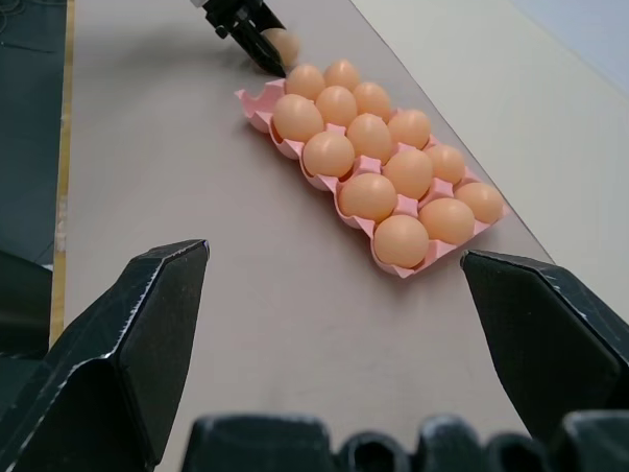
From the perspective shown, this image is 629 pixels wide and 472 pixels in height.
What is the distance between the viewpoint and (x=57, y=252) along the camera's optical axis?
0.882 feet

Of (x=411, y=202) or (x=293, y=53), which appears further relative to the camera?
(x=293, y=53)

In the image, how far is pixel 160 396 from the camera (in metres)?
0.069

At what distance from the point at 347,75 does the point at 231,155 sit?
13.6cm

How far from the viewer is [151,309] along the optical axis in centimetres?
6.7

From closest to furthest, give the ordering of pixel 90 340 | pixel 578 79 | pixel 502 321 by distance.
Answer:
pixel 90 340 → pixel 502 321 → pixel 578 79

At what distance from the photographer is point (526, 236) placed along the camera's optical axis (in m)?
0.374

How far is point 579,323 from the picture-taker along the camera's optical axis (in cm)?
6.4

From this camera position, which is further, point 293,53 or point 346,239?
point 293,53

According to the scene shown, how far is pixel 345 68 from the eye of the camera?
39.1 cm

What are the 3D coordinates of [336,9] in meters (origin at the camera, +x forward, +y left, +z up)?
(0.611, -0.033, 0.340)

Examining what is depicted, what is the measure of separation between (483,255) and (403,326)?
7.79 inches

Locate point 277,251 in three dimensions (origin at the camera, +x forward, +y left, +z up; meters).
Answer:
(0.304, 0.027, -0.011)

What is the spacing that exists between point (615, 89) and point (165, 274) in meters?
0.748

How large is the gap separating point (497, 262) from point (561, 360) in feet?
0.082

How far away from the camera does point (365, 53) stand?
536mm

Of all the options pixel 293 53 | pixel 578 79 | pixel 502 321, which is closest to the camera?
pixel 502 321

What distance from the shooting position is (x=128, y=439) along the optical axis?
0.210ft

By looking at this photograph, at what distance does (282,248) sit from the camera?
30.8 cm

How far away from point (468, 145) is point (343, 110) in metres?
0.169

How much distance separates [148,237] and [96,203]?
0.168ft

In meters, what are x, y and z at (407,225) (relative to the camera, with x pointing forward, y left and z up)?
(0.285, -0.064, 0.008)

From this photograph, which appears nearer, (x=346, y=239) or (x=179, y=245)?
(x=179, y=245)
